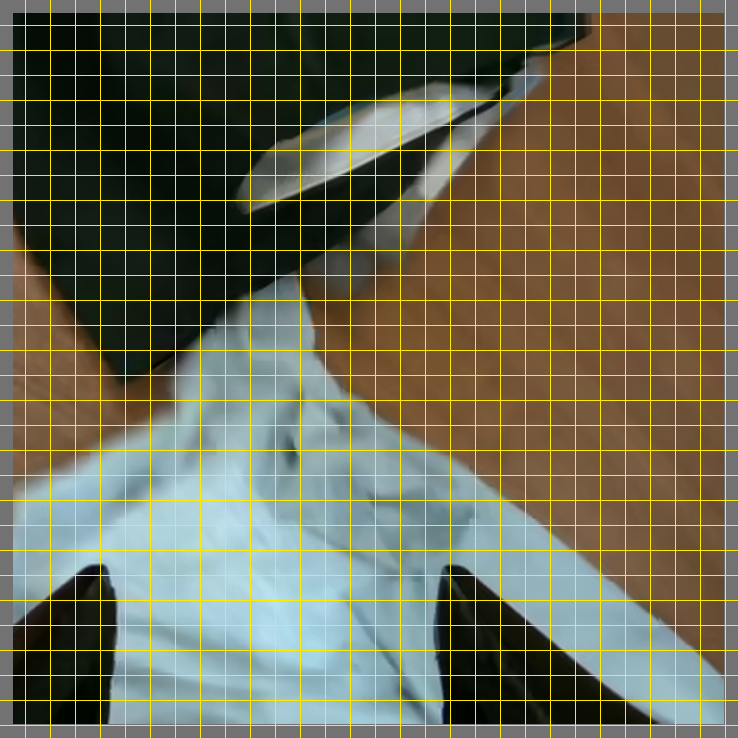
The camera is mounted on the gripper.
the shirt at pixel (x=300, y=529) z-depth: 309 mm
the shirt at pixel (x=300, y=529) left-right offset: 10 mm to the right
